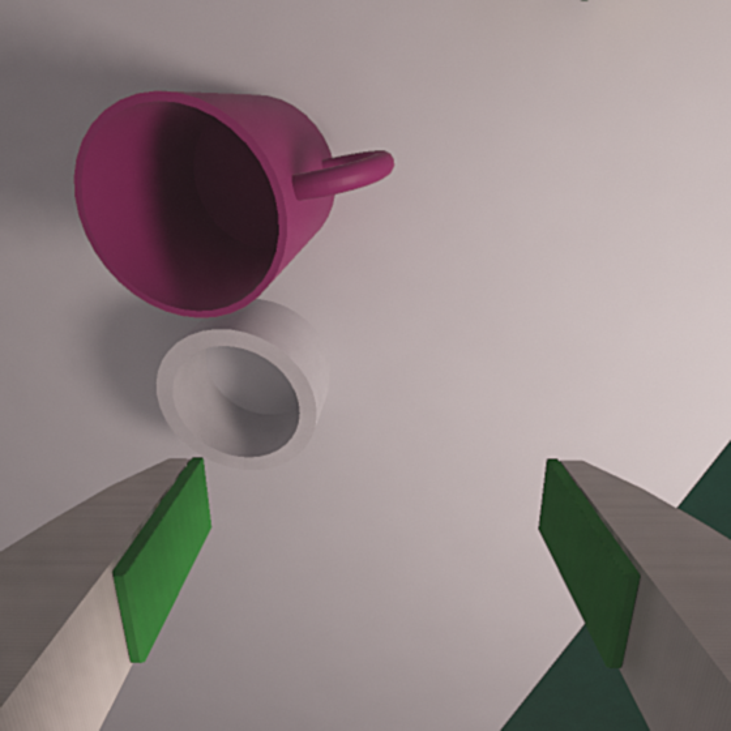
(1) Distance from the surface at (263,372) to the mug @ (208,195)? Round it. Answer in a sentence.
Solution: The Euclidean distance from the mug @ (208,195) to the surface at (263,372) measures 12 centimeters.
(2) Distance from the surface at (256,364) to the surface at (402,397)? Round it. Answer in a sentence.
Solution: The Euclidean distance from the surface at (402,397) to the surface at (256,364) measures 10 centimeters.
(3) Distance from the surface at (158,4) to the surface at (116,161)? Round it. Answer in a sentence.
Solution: The Euclidean distance from the surface at (116,161) to the surface at (158,4) measures 10 centimeters.
